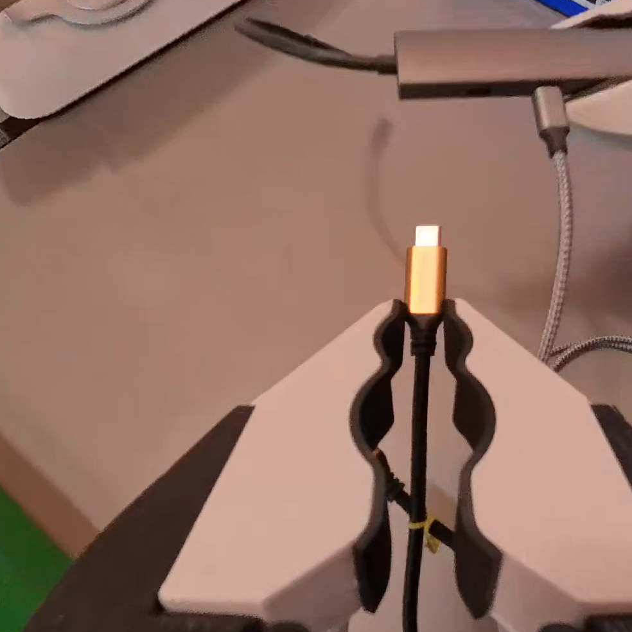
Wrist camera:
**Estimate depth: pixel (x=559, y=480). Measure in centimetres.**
7.2

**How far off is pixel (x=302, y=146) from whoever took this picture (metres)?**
0.353

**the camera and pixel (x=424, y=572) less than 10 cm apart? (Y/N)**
N

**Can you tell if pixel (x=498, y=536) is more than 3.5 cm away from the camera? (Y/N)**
Y

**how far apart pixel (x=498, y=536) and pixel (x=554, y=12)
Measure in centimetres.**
40.3

